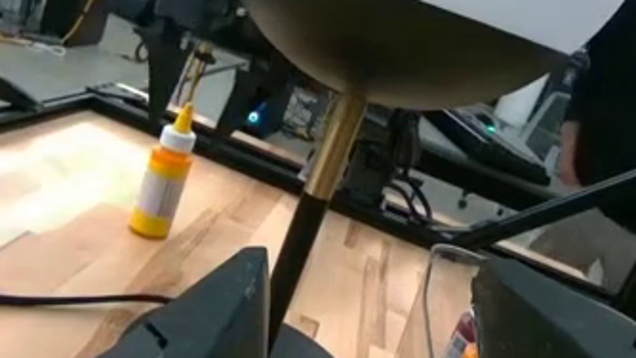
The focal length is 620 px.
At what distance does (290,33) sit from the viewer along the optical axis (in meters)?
0.282

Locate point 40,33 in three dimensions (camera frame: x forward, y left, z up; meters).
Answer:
(3.863, 1.745, 0.919)

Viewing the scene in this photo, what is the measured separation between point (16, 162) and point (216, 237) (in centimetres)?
21.2

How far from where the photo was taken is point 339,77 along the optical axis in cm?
28.6

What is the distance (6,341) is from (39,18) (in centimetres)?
401.5

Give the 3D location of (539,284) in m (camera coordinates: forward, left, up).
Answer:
(0.090, -0.032, -0.015)

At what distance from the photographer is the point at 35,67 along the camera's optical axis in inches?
126.03

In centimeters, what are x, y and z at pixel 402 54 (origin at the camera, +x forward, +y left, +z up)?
(26.0, -3.6, 5.3)

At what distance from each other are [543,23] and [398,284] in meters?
0.443

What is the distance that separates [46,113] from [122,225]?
25.6 cm

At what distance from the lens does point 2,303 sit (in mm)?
413

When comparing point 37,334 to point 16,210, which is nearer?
point 37,334

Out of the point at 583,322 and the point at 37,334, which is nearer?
the point at 583,322

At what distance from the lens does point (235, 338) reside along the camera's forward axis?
3.03 inches

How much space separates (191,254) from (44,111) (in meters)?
0.311

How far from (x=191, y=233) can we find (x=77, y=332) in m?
0.200

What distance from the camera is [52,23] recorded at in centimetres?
393.8

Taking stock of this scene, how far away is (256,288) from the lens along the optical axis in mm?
88

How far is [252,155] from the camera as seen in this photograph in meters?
0.894

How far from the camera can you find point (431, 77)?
0.268m

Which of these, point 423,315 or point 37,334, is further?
point 423,315

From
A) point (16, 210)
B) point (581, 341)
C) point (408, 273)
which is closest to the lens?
point (581, 341)

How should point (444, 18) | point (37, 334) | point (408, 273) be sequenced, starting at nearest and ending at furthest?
point (444, 18), point (37, 334), point (408, 273)
